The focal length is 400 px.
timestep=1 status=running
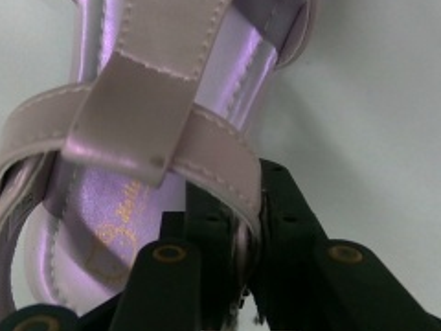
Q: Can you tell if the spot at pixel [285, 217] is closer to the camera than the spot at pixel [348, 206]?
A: yes
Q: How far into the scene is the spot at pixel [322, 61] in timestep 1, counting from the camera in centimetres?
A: 12.8
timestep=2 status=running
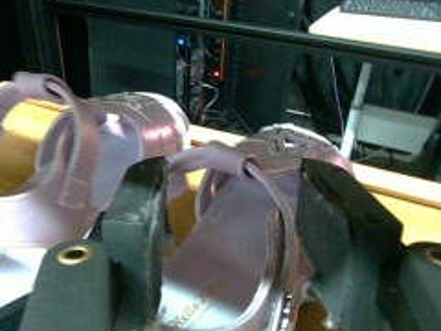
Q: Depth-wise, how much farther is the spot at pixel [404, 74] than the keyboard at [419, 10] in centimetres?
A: 45.4
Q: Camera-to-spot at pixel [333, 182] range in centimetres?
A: 9.2
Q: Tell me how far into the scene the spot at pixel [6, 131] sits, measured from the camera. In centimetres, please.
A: 27.7
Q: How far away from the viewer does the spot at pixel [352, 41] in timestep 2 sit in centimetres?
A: 91.8
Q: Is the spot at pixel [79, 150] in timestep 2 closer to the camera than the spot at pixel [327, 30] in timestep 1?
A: no
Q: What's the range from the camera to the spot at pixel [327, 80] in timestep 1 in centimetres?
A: 12.9
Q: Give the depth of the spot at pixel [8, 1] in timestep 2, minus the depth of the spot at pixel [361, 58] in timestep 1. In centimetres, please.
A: 112.6
